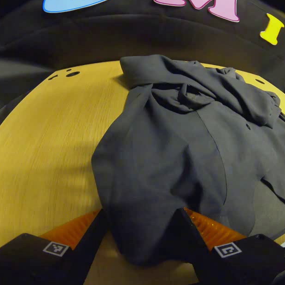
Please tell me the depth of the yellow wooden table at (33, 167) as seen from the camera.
175 millimetres
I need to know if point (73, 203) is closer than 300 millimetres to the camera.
yes
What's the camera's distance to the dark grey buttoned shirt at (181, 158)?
172 millimetres
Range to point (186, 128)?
213 millimetres
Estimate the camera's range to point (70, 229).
87 millimetres
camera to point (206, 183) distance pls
144 millimetres
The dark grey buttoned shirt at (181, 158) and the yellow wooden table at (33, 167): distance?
211 millimetres
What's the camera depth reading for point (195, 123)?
221 millimetres
